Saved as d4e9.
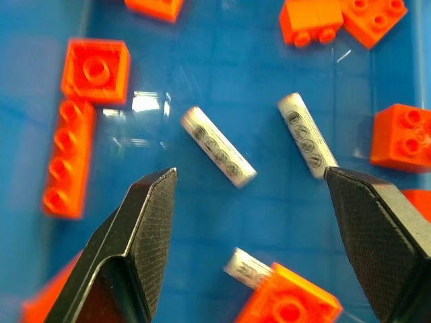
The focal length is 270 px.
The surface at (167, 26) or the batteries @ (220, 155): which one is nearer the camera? The batteries @ (220, 155).
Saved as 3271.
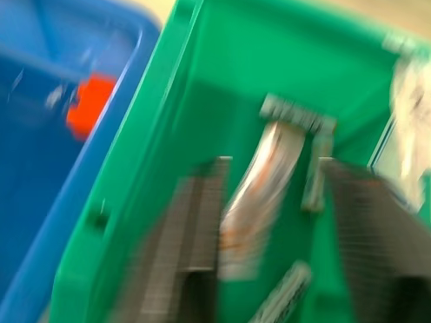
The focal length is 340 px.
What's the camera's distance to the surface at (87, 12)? Approximately 0.159 metres.
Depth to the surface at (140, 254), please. Approximately 0.063 metres.
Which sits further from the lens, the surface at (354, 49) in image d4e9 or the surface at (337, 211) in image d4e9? The surface at (354, 49) in image d4e9.
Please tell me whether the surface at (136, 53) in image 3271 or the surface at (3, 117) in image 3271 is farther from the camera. The surface at (3, 117) in image 3271.
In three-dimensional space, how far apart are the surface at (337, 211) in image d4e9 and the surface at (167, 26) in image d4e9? Approximately 0.148 metres.
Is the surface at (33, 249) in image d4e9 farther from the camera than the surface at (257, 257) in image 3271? No.
